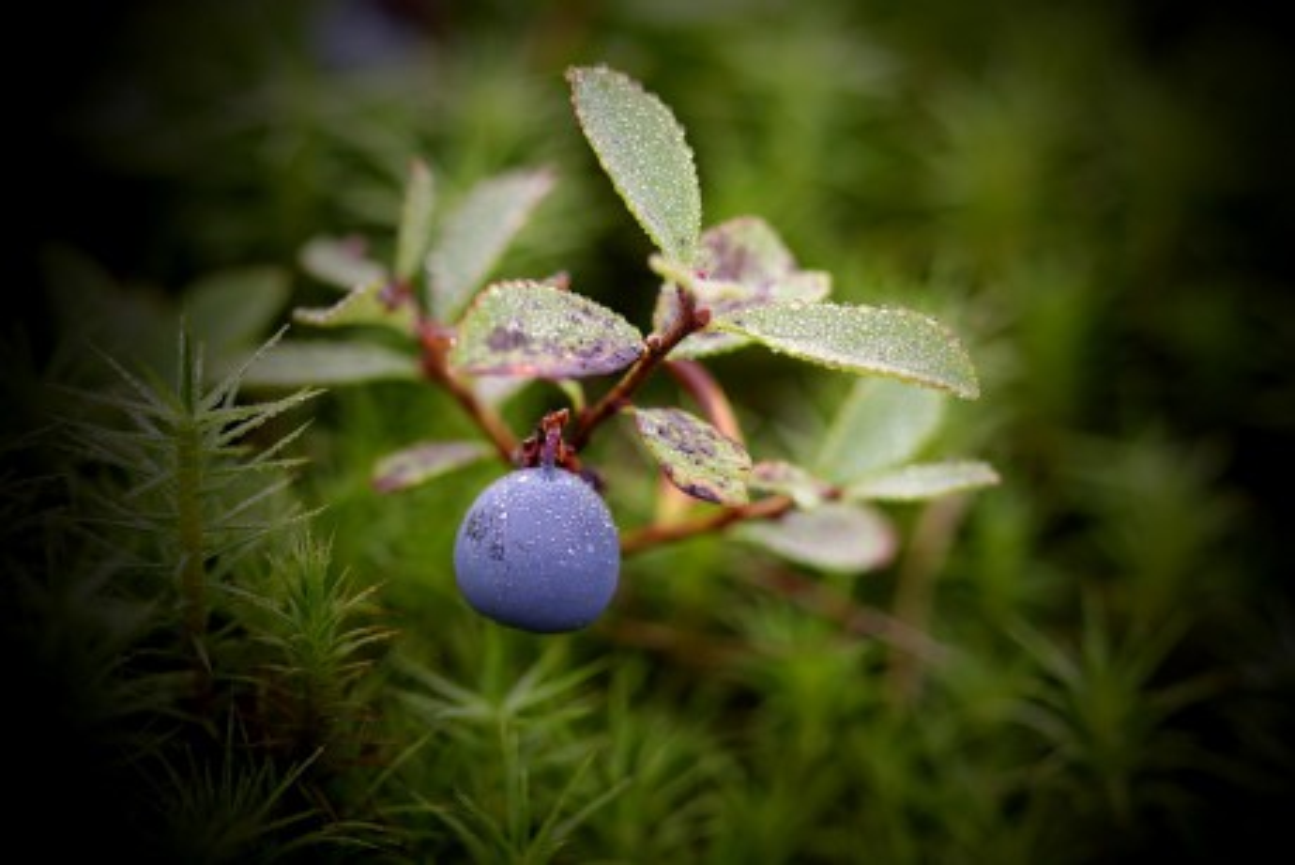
5 cm — is the berry stem at [643, 367] closer than that to the camera?
nope
How far back from the lens is the surface at [581, 331] in cm?
around 8.2 cm
If I drew a straight line from the blueberry at [539, 550] to the surface at [581, 331], how long would it be in cm?
around 1.2 cm
Is the blueberry at [539, 550] at less than 5 cm from the camera?
nope
If you measured straight from the oval leaf at [860, 342] to the berry stem at [643, 367] with a ruler, what would you get in cm?
around 1.2 cm
Could you figure out which of the oval leaf at [860, 342] and the surface at [7, 378] is farther away?
the surface at [7, 378]
